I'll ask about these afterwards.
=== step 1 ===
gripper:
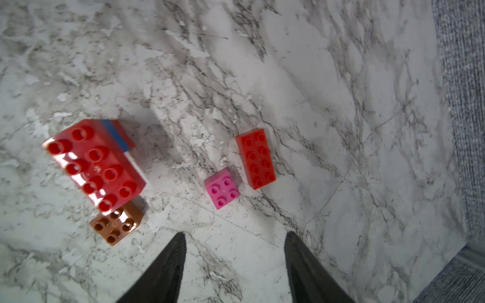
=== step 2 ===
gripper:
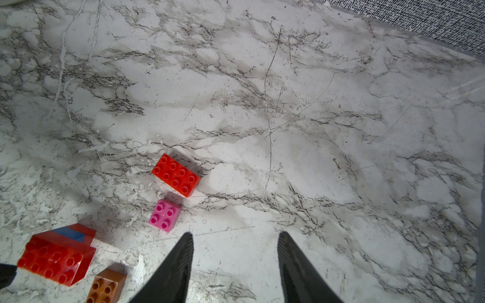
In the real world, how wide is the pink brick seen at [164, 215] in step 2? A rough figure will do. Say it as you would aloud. Four centimetres.
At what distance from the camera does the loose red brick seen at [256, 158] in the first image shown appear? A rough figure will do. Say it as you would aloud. Twenty centimetres.
